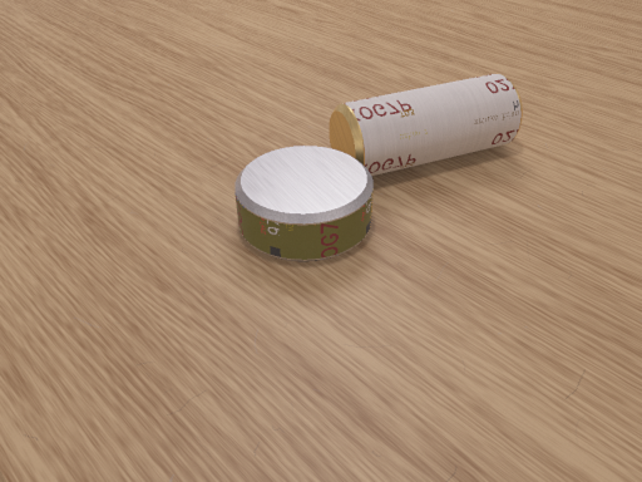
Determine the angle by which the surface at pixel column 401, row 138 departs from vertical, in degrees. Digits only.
20
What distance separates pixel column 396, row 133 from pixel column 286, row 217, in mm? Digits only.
111
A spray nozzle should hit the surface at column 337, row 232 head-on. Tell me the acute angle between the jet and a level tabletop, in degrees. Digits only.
0
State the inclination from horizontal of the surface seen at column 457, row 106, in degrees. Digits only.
40
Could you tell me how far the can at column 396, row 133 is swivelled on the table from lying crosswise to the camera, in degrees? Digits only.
23
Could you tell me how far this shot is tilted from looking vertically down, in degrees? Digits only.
52
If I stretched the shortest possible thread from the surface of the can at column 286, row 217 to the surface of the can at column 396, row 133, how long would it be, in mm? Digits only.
6
